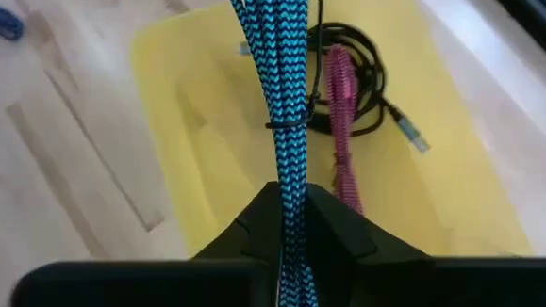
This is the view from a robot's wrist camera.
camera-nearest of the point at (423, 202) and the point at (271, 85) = point at (271, 85)
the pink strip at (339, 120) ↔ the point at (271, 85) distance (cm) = 14.6
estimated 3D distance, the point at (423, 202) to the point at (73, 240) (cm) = 27.8
